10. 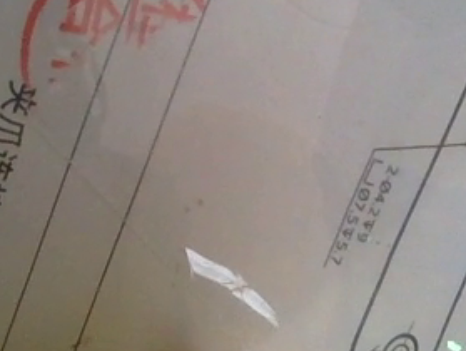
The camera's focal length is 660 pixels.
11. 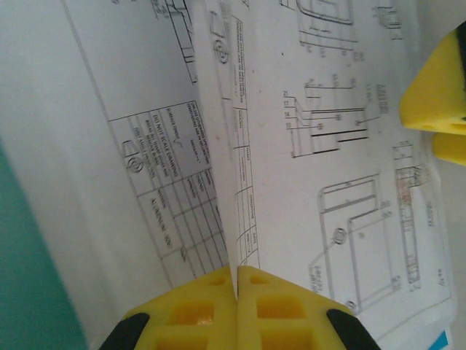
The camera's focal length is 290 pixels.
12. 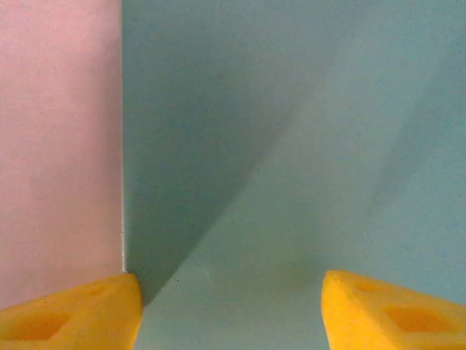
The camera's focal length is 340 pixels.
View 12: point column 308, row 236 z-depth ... 11 cm
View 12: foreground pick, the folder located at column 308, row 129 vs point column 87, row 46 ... point column 87, row 46
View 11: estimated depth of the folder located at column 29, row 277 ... 9 cm
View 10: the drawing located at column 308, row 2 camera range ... 9 cm
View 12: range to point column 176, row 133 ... 9 cm
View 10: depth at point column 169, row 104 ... 8 cm
